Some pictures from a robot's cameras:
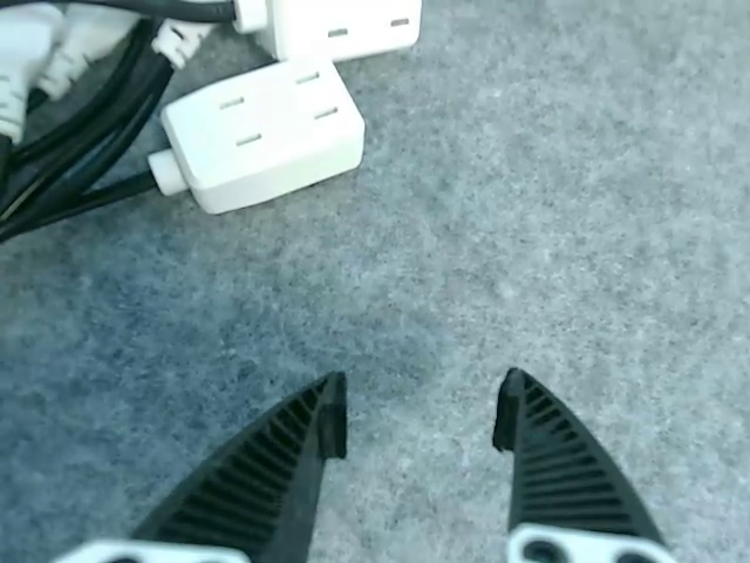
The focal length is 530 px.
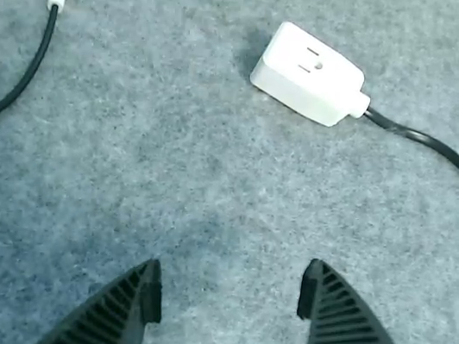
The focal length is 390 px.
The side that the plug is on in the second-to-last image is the left.
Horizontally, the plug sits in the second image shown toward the right.
